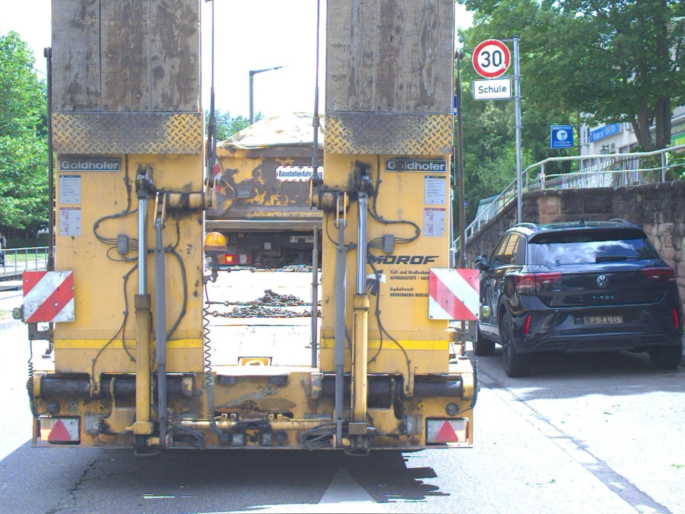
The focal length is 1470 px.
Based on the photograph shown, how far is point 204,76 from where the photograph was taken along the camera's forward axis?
807 centimetres

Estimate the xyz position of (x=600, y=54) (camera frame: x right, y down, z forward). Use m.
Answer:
(4.93, -3.85, 28.11)

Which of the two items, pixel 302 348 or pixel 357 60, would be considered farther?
pixel 302 348

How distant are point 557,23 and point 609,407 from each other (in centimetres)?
1287

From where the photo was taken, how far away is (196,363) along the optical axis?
8246 mm

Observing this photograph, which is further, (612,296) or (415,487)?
(612,296)

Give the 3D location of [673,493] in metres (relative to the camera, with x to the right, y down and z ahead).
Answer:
(1.93, 1.37, 8.57)

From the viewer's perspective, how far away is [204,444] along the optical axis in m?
8.16

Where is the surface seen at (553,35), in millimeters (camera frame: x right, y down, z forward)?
(3843, -4007, 26759)

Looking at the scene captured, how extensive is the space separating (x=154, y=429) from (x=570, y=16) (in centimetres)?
2057

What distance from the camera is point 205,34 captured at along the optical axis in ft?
26.4

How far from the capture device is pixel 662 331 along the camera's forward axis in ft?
47.4

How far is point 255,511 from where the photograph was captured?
816 cm

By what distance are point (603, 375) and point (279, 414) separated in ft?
23.9

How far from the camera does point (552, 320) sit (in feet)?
47.2

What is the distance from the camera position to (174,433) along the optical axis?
26.8 ft

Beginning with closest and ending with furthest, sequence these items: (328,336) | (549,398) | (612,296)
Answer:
(328,336), (549,398), (612,296)

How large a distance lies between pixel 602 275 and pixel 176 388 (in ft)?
23.2

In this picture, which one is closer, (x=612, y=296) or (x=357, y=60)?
(x=357, y=60)

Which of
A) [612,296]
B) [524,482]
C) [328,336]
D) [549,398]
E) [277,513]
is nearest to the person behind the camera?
[277,513]

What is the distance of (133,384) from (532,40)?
62.1ft

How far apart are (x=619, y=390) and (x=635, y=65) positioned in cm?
1153

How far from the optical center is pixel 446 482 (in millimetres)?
8741
